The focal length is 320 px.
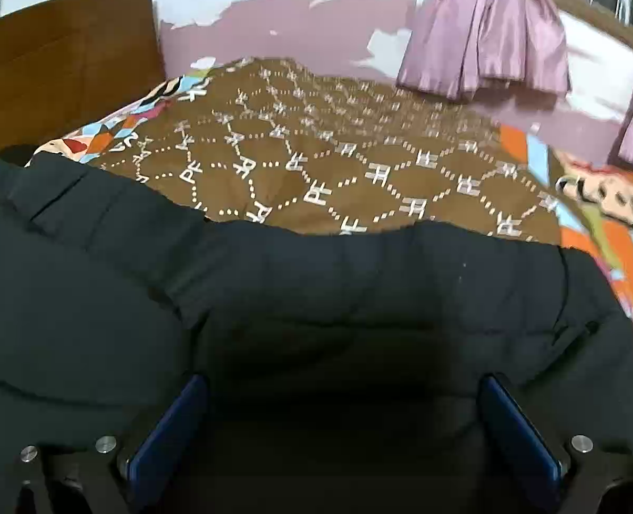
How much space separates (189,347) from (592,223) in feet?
2.218

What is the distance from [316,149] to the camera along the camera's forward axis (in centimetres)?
41.8

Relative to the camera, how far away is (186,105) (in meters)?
0.633

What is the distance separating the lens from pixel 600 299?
106 mm

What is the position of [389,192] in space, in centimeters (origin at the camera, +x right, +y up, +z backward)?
(7.8, 7.1, -34.0)

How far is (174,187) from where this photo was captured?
33.6 cm

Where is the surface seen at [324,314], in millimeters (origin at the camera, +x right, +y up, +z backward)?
(3, -20, -112)

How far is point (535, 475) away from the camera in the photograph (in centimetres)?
5.3

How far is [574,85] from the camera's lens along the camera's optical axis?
0.637 metres

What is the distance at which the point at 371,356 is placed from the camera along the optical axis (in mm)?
106

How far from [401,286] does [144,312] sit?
0.096 metres

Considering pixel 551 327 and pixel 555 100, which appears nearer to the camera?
pixel 551 327

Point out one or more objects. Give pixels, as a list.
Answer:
- wooden headboard (34,65)

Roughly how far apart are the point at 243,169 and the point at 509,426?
36.8 centimetres

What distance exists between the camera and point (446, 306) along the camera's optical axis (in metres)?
0.113

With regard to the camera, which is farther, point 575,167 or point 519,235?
point 575,167

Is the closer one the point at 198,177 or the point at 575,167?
the point at 198,177

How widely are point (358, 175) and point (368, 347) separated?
0.949 ft
